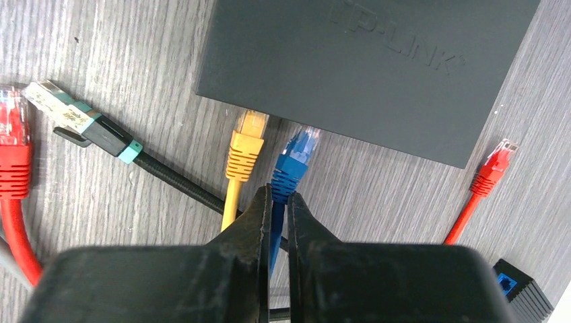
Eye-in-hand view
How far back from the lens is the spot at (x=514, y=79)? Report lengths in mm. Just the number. 200
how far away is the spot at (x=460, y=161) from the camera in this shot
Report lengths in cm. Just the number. 16.9
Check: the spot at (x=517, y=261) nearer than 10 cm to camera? nope
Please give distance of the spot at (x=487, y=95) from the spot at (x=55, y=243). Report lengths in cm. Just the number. 23.3
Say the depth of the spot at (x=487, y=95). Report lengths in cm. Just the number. 16.1
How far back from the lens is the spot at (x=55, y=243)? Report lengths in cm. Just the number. 13.3
